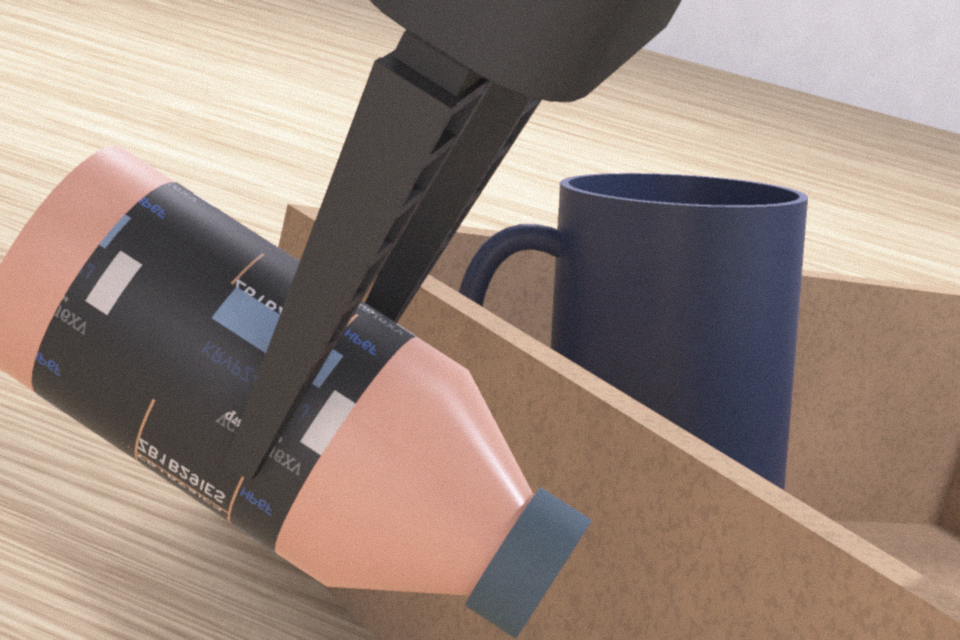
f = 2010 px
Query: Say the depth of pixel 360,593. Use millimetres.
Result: ~706 mm
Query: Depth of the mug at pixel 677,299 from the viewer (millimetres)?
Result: ~696 mm
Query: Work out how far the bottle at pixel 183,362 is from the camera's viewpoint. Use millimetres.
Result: ~409 mm
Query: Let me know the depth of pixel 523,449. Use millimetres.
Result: ~627 mm
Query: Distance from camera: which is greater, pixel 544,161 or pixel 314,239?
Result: Pixel 544,161
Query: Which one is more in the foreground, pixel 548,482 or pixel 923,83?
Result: Pixel 548,482
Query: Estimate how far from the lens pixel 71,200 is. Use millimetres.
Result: ~416 mm
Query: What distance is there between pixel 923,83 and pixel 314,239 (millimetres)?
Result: ~3425 mm
